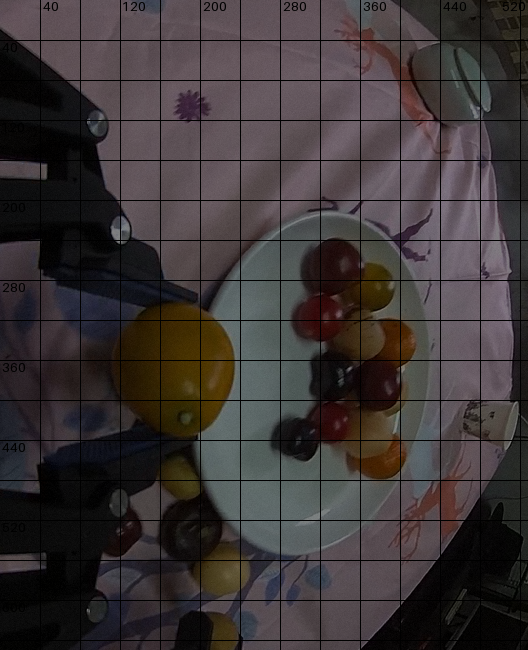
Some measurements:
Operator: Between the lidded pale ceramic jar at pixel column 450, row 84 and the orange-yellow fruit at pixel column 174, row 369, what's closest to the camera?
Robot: The orange-yellow fruit
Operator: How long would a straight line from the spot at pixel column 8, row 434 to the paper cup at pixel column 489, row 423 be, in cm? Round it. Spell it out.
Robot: Fifty-four centimetres
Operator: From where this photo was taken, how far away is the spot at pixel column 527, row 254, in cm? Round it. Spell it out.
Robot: Ninety-one centimetres
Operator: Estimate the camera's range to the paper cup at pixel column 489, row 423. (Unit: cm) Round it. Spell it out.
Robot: Forty-three centimetres
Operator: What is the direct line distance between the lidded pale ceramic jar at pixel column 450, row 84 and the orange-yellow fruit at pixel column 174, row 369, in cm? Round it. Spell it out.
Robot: Fifty-two centimetres
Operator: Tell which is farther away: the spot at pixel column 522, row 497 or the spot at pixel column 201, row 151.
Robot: The spot at pixel column 522, row 497
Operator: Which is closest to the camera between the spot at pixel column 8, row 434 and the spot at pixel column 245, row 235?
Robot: The spot at pixel column 8, row 434
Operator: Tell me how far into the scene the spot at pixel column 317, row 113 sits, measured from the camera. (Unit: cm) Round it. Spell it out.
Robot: Twenty-eight centimetres
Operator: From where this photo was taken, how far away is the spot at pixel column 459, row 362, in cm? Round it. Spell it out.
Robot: Forty-six centimetres
